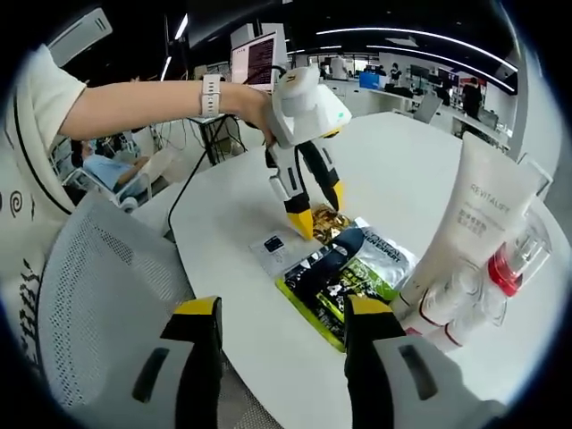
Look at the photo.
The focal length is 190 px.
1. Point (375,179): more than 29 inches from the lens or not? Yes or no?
no
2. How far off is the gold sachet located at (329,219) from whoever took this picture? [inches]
11.2 inches
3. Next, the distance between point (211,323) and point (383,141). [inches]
24.5 inches
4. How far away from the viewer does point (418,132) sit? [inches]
23.1 inches
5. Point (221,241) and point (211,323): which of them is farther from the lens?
point (221,241)
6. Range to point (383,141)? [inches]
19.8 inches
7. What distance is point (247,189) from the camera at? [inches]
14.5 inches
